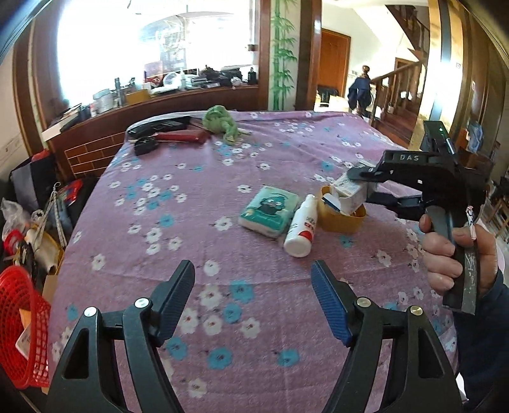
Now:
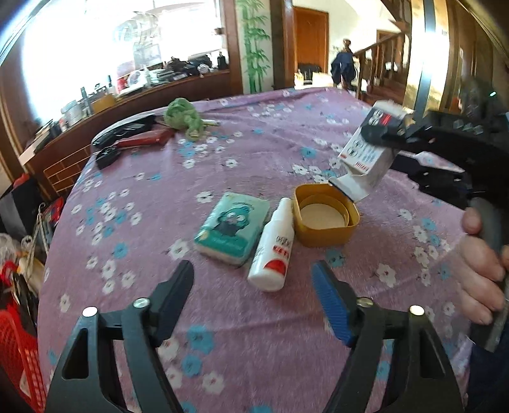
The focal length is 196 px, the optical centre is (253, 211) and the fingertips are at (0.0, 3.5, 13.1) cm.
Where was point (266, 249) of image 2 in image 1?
[299, 224]
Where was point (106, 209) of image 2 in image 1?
[148, 188]
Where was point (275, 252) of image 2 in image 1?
[306, 226]
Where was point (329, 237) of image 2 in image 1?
[341, 227]
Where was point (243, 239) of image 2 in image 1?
[281, 217]
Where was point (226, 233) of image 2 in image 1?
[267, 212]
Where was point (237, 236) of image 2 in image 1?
[276, 215]
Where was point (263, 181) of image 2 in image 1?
[291, 183]
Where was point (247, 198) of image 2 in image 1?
[281, 191]
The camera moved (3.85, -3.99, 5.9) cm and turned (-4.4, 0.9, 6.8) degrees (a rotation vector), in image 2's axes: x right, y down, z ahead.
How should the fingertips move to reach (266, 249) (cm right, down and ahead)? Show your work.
Match in image 1: (299, 224)
Lens distortion: small
With the camera's turn undone = (299, 224) rotated by (4.4, -0.9, -6.8) degrees = (296, 204)
Disparity in y = 204 - 249 = -45 px
Pixels from centre = 204 - 211 = -7 px
Depth = (focal length · move down - pixels from centre · move ahead) / disparity = (196 · (-3.99) - (-7) · 5.9) / (-45) = (-782.04 - (-41.3)) / (-45) = -740.74 / (-45) = 16.5 cm
Right of the camera = (x - centre x) · depth / focal length = (266 - 253) · 16.5 / 196 = 1.1 cm
Down from the camera = (y - centre y) · depth / focal length = (249 - 211) · 16.5 / 196 = 3.2 cm
From the fingertips = (right, down, depth) - fingertips = (1.1, 3.2, 16.5) - (0.0, 3.5, 13.1) = (1.1, -0.3, 3.4) cm
Between the fingers? no
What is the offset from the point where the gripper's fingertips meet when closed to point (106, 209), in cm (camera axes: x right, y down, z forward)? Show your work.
Match in image 1: (148, 188)
Lens distortion: too large to triangulate
Depth by eye ≈ 24.8 cm
Right of the camera ≈ -23.5 cm
Down from the camera ≈ -0.3 cm
From the fingertips = (right, down, depth) - fingertips = (-23.5, -0.3, 24.8) - (0.0, 3.5, 13.1) = (-23.5, -3.8, 11.7) cm
Between the fingers? no
